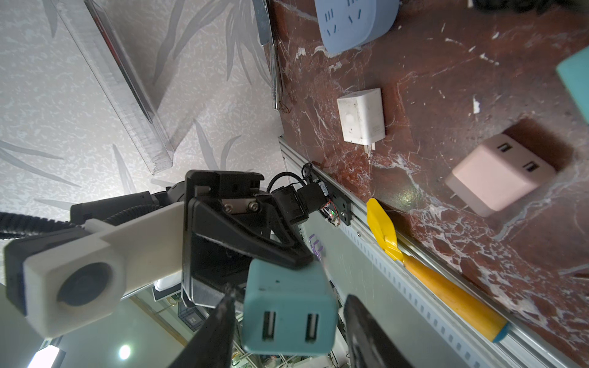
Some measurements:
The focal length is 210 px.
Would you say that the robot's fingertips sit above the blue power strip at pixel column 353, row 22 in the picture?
no
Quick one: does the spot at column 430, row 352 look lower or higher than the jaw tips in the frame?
lower
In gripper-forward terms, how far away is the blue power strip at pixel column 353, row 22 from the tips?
18.8 cm
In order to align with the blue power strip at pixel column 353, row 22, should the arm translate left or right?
right
